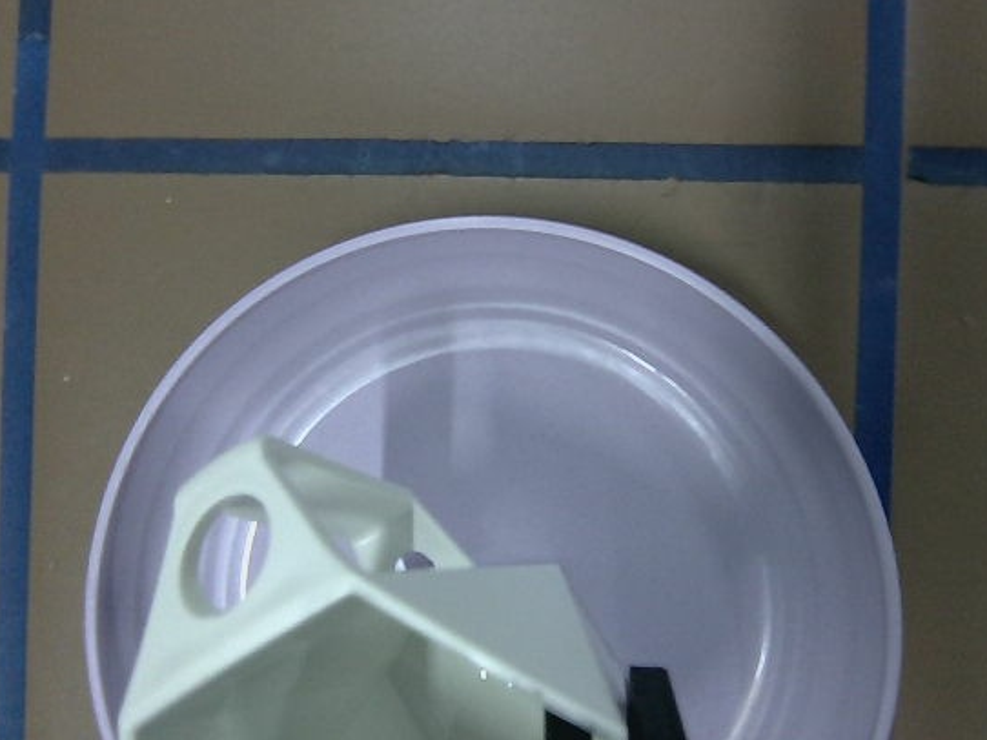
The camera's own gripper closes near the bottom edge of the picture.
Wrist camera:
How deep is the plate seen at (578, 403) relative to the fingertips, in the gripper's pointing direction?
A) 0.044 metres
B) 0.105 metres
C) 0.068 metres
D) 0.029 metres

C

